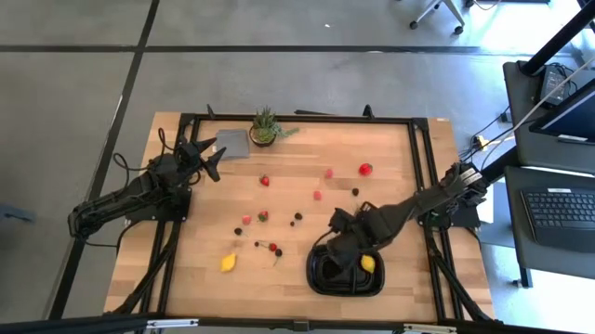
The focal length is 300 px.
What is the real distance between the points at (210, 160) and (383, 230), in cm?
55.5
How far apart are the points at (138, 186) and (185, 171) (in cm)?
13.3
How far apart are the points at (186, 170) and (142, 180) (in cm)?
12.4
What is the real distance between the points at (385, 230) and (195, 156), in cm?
56.4
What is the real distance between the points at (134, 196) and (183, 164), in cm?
16.0
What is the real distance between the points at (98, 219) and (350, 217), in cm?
74.7
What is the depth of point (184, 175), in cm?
88.7
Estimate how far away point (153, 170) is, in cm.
79.8
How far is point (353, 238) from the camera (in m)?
0.654
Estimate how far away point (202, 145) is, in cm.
94.2
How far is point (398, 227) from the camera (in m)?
0.606
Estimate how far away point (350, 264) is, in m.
0.756
